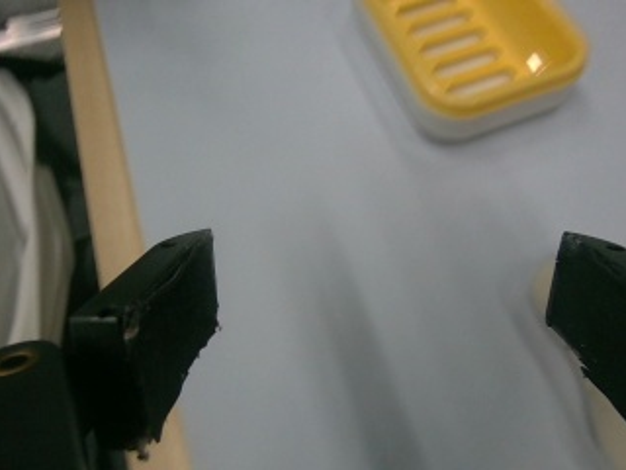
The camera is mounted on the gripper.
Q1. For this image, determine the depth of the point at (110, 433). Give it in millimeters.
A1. 62

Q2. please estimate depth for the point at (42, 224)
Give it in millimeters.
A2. 273

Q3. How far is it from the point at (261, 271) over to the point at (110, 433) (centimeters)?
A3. 15.5

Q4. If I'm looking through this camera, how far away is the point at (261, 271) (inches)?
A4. 8.5

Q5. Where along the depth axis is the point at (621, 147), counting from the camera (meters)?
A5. 0.226

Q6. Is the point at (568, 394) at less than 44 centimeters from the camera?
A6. yes

